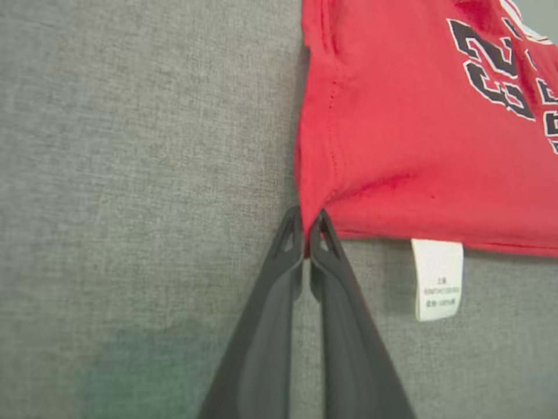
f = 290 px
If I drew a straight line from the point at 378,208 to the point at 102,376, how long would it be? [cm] Approximately 11.7 cm.
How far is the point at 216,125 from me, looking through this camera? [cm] Estimated at 11.6 cm.
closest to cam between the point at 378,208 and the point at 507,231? Pretty sure it's the point at 378,208.
